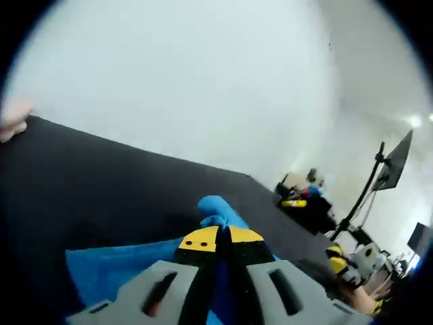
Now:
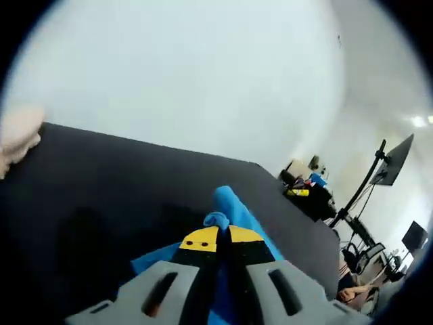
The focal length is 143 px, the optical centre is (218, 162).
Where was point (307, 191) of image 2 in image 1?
[304, 201]
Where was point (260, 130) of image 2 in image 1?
[251, 138]
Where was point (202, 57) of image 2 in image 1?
[184, 59]
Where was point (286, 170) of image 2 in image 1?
[282, 184]
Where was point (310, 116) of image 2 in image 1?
[304, 125]
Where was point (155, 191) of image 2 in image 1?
[120, 187]
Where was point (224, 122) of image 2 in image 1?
[210, 128]
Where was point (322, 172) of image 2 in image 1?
[320, 185]
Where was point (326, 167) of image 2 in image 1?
[324, 180]
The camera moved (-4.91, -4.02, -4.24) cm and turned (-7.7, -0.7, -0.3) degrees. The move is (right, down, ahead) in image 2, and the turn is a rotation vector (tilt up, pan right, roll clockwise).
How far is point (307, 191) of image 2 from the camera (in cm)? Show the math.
In image 1: (304, 201)
Lens distortion: too large to triangulate
Depth ≈ 58.2 cm
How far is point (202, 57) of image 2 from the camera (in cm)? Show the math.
In image 1: (184, 59)
Lens distortion: too large to triangulate
Depth ≈ 33.8 cm
